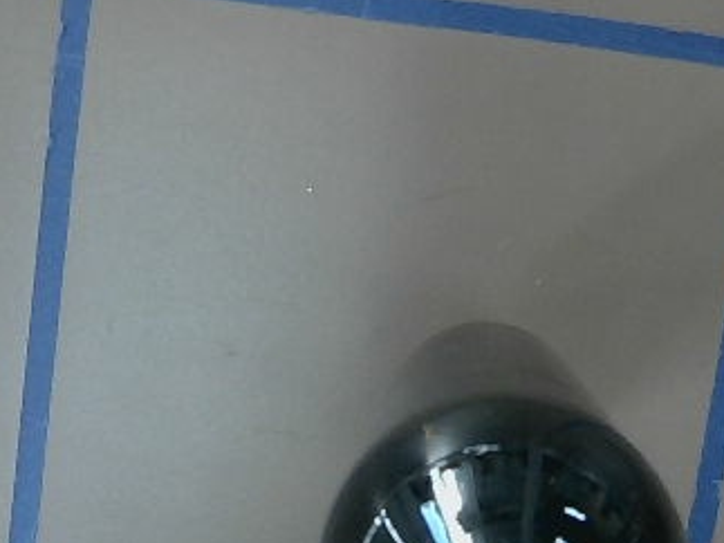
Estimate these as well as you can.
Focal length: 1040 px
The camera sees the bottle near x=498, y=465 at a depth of 192 mm.
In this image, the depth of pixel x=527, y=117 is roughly 351 mm.
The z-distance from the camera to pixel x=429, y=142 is 355 mm.
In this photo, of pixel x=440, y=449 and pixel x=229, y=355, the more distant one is pixel x=229, y=355.
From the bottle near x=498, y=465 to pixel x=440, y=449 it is 12 mm.
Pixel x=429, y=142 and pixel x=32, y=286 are 149 mm apart.
